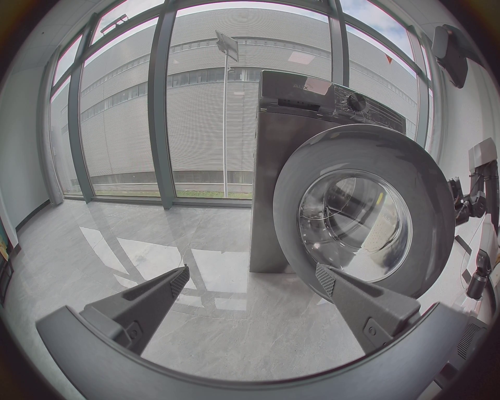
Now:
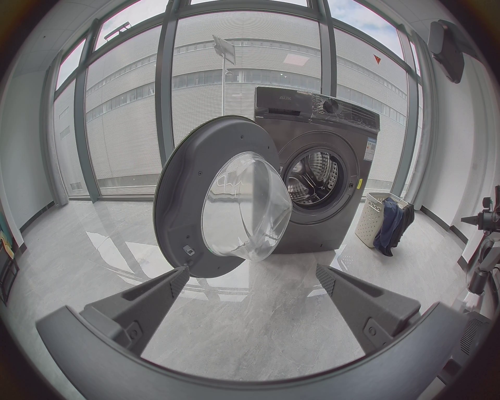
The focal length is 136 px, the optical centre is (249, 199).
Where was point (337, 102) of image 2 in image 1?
[364, 98]
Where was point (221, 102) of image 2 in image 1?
[222, 100]
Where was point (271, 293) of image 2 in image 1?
[272, 320]
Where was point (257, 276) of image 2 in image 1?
[256, 300]
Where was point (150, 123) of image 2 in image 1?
[144, 120]
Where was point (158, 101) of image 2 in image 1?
[151, 96]
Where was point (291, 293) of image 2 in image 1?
[294, 321]
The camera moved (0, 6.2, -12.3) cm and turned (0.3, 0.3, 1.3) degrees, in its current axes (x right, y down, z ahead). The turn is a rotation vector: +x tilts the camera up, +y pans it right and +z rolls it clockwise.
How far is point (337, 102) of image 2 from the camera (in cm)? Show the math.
Same point in image 1: (364, 98)
Lens distortion: too large to triangulate
Depth by eye ≈ 40.7 cm
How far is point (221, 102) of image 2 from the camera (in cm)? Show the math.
Same point in image 1: (222, 100)
Lens distortion: too large to triangulate
Depth by eye ≈ 104.4 cm
